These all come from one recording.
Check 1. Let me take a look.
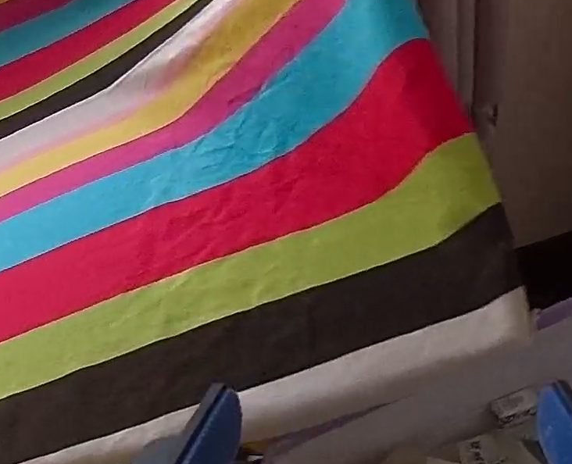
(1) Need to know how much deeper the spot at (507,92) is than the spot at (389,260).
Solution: Around 36.6 cm, I think.
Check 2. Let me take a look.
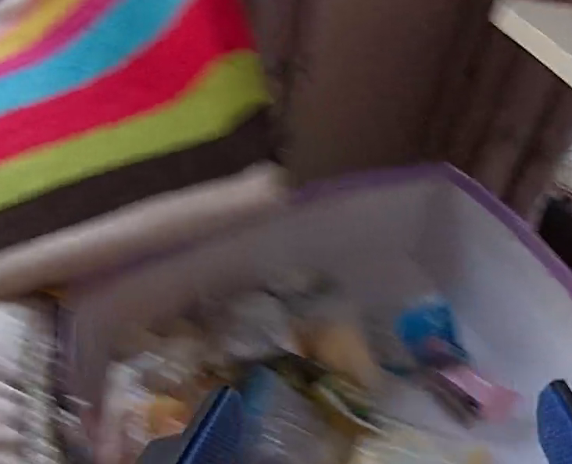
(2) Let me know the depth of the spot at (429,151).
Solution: It's 99.4 cm away.
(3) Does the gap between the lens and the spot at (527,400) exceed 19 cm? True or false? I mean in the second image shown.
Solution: True.
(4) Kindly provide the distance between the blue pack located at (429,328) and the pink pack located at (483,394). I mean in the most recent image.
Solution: Around 6.9 cm.
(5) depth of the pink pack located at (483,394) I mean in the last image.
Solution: 32.1 cm from the camera.
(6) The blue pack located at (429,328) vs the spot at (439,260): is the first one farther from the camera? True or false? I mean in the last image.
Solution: False.
